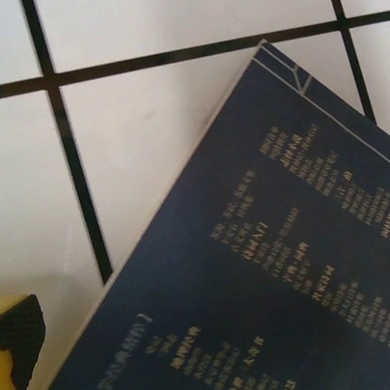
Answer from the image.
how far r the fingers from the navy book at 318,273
3.1 centimeters.
